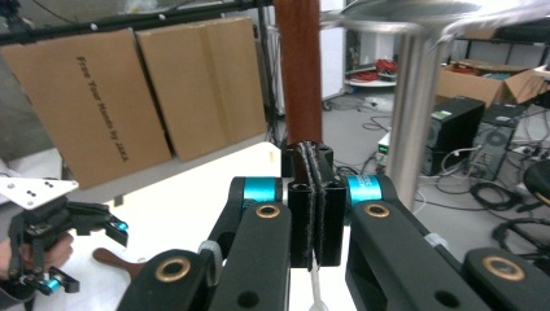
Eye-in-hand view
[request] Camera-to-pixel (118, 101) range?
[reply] 1.79 m.
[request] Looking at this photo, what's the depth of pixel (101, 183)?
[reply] 1.93 m.
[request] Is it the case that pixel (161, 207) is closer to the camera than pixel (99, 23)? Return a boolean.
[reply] True
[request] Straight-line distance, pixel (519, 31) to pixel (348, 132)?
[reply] 1.66 m.
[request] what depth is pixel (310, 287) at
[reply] 0.44 m.
